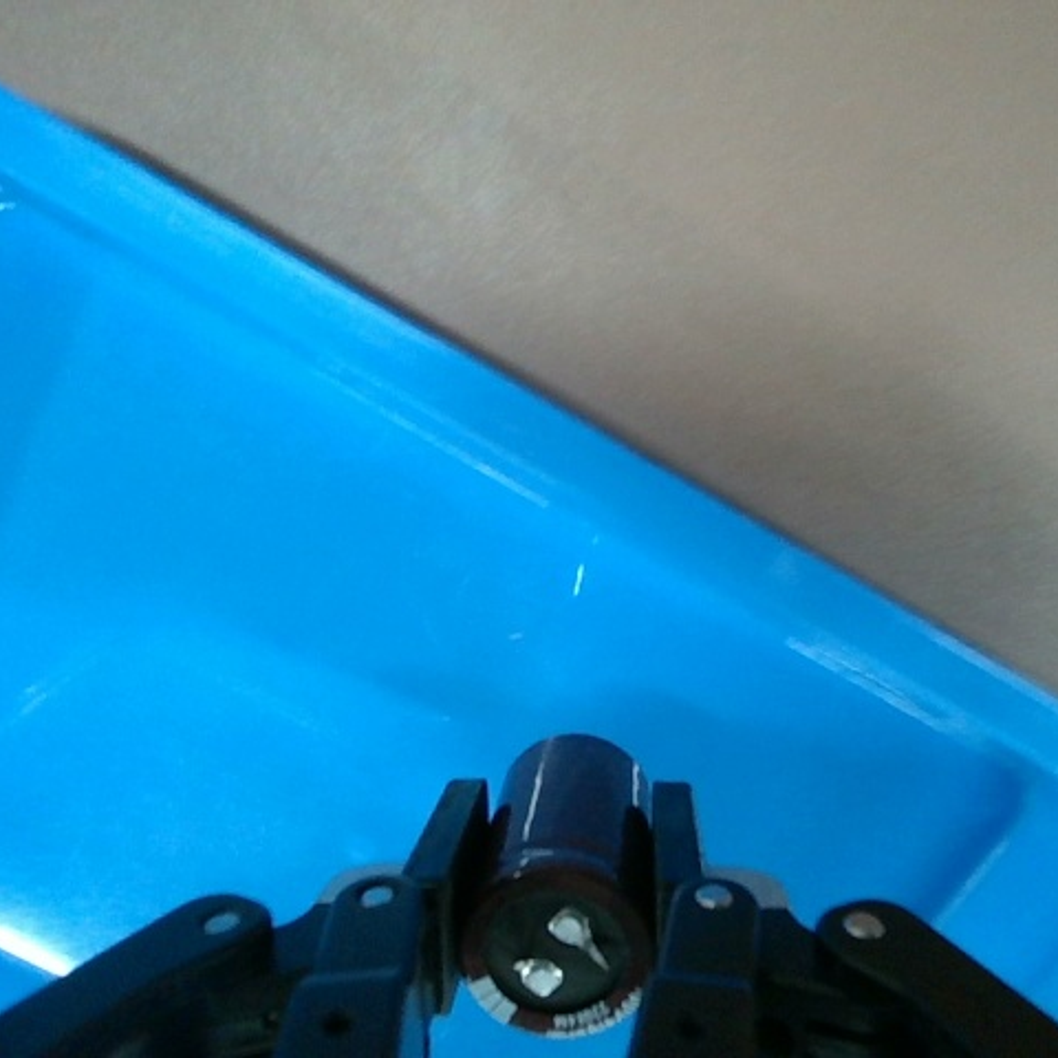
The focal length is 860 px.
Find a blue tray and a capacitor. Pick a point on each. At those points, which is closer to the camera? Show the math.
Blue tray: pixel (263, 567), depth ≈ 20.7 cm
Capacitor: pixel (556, 942), depth ≈ 12.4 cm
Comparison: 12.4 < 20.7
Closer: capacitor
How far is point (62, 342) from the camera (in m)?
0.193
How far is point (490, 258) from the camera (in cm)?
18.7
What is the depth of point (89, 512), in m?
0.204
